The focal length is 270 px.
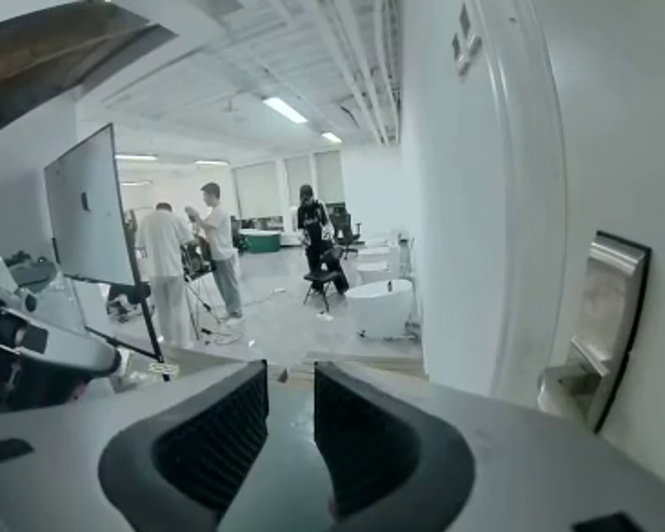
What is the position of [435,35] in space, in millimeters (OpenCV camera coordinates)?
(345, -689, 661)

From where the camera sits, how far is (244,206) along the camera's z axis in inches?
185.68

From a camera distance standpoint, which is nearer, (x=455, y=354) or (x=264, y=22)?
(x=455, y=354)

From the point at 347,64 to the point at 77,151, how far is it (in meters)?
2.151

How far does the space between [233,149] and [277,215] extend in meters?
1.396

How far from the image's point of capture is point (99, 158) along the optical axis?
3.603 ft

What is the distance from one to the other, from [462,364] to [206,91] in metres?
3.341

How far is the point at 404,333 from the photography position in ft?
9.290

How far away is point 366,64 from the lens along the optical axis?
6.312 ft

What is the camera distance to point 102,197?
1.163 m

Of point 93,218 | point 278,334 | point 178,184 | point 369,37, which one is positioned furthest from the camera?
point 178,184

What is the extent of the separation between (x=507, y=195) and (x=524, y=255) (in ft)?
0.288

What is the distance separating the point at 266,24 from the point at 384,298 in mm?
2474

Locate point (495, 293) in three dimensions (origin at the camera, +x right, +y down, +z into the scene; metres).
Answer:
(0.325, 0.060, 0.527)

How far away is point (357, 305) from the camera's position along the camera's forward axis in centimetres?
284.3

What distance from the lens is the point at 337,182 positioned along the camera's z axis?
4742 mm

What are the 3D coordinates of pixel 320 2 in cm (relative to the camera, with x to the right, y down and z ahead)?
(-1.0, -142.9, 110.5)

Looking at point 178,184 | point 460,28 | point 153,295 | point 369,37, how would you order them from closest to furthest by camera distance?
point 460,28 < point 369,37 < point 153,295 < point 178,184

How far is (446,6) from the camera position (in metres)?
0.469

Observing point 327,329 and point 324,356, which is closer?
point 324,356

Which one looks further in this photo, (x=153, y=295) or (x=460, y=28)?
(x=153, y=295)

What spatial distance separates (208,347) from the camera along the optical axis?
2737 millimetres

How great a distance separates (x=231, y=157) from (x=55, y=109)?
2.886 m
